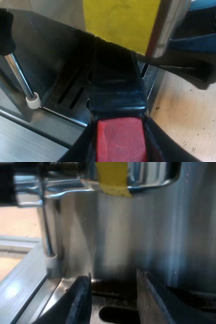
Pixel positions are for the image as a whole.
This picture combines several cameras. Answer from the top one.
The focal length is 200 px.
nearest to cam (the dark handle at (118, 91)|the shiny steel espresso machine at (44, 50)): The dark handle
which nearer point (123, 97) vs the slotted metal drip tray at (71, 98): Point (123, 97)
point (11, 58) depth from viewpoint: 15.5 centimeters
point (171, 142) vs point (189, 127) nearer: Point (171, 142)
